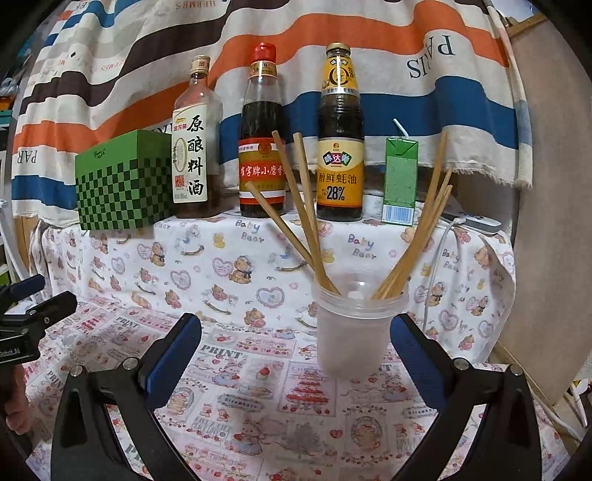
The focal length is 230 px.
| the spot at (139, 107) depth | 27.5 centimetres |
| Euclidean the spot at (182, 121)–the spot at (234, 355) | 31.3 centimetres |
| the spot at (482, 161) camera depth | 17.3 centimetres |
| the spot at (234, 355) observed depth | 24.0 centimetres |
